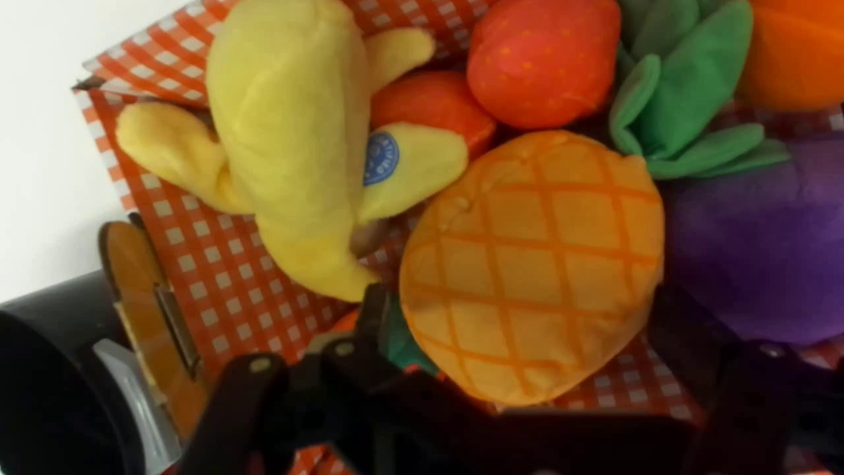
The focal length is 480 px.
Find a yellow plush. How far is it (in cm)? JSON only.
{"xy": [297, 70], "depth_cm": 12.2}
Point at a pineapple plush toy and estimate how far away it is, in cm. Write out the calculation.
Position in the image: (531, 264)
Edges: (433, 361), (645, 166)
Apparent size = √((645 − 433)² + (361 − 166)²) = 288 px
Real size ≈ 8.8 cm
Distance from the camera = focal length × real size ÷ apparent size = 480 × 8.8 ÷ 288 = 14.7 cm
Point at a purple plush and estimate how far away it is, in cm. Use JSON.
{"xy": [754, 226], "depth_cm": 14.2}
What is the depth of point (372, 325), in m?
0.128
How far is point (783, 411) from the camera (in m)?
0.087
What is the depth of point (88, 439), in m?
0.277
